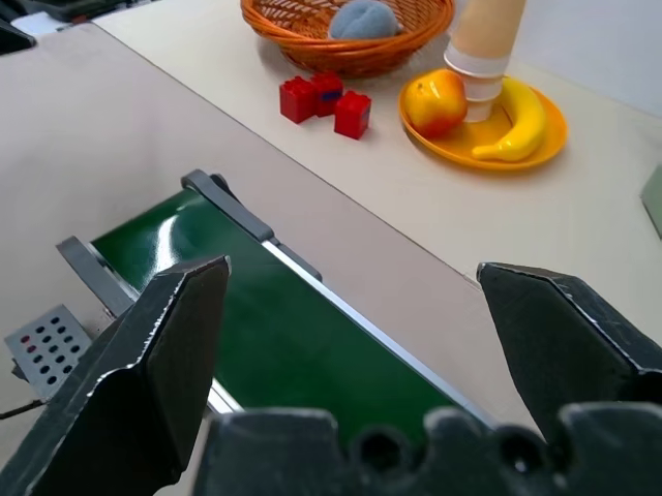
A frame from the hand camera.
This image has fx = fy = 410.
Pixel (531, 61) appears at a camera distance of 22.8 in.
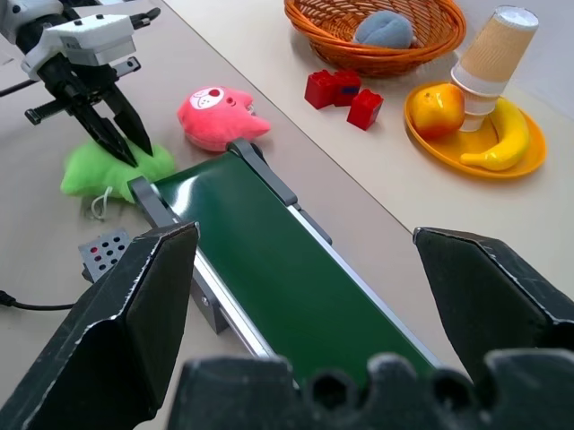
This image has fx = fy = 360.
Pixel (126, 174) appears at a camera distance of 12.9 in.
